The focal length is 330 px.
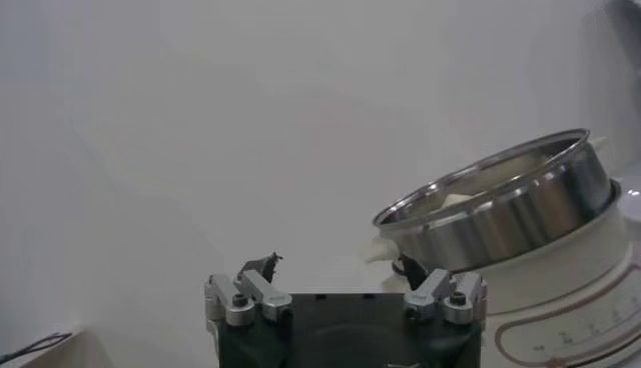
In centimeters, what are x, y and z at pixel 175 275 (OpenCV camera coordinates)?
(-32.0, 19.7, 71.7)

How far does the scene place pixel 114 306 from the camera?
27.58 inches

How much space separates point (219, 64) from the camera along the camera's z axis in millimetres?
740

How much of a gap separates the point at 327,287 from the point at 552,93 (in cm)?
77.8

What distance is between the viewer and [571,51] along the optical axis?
35.01 inches

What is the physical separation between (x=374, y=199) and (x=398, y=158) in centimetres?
11.5

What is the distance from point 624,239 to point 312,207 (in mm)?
537

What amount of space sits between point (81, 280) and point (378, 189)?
678 millimetres

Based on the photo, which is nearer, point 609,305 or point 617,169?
point 609,305

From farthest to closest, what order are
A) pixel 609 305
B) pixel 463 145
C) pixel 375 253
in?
pixel 463 145
pixel 375 253
pixel 609 305

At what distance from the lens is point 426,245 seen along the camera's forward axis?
37.3 centimetres

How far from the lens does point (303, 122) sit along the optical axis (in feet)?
2.502

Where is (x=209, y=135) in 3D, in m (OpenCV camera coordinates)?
(-0.250, -0.111, 0.733)

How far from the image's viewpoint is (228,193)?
735 mm

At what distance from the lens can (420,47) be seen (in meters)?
0.815

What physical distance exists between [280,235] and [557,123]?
77.7cm

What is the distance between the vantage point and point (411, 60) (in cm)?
81.0

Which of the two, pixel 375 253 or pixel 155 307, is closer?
pixel 375 253

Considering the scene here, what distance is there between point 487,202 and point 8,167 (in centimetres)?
89.3

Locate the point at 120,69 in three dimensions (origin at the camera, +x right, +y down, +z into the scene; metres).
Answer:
(-0.439, -0.252, 0.710)

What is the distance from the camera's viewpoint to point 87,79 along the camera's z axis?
2.300 ft

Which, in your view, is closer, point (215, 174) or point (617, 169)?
point (215, 174)

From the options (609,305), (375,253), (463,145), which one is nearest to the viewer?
(609,305)
